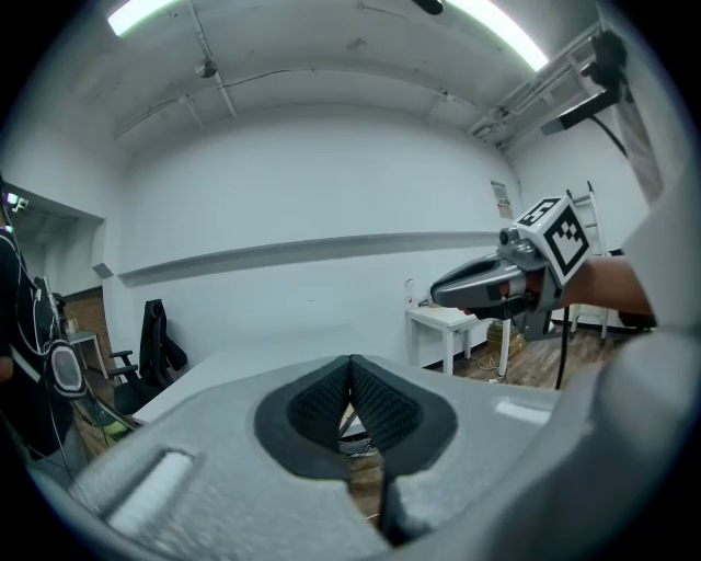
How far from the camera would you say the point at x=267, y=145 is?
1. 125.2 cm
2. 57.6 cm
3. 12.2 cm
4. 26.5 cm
1.
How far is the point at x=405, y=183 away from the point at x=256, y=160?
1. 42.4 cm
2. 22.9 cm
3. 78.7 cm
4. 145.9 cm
4.
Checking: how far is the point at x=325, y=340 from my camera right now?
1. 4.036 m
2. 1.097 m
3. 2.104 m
2.
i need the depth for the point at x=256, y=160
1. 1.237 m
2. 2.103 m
1.
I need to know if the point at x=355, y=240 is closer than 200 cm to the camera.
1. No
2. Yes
2.
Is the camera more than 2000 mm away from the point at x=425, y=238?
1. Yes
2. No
2.
